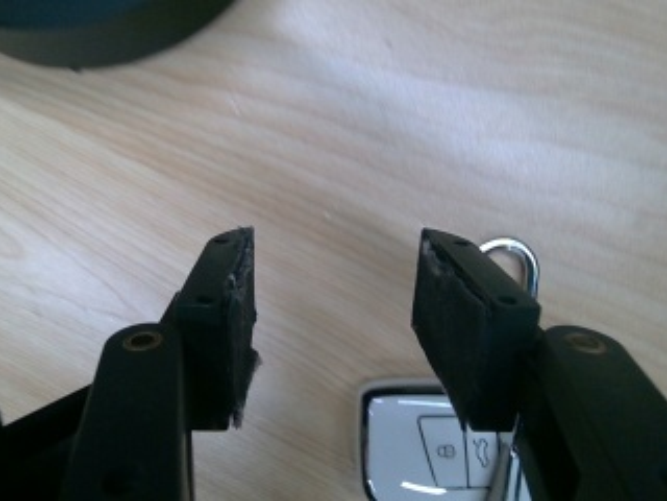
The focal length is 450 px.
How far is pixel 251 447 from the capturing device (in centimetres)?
15.5

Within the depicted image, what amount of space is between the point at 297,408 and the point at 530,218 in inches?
4.05

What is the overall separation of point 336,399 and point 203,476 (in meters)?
0.05

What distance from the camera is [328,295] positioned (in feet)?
0.51

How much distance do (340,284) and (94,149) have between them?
9.9 cm

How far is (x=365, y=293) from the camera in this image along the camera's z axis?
0.515 ft

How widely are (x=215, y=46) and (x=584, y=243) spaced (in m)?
0.14

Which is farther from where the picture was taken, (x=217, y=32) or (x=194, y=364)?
(x=217, y=32)

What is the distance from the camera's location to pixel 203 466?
15.4cm

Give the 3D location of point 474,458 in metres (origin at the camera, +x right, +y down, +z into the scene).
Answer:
(0.043, 0.064, 0.142)

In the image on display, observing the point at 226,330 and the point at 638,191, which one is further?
the point at 638,191

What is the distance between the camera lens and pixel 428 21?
0.16 metres

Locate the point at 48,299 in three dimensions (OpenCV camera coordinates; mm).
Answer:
(-101, 17, 153)

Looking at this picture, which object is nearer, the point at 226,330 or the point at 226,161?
the point at 226,330

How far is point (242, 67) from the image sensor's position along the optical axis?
0.510ft

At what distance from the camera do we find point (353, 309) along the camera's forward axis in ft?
0.51

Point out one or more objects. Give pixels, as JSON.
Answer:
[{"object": "silver ring", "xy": [515, 255]}]

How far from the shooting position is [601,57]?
160mm
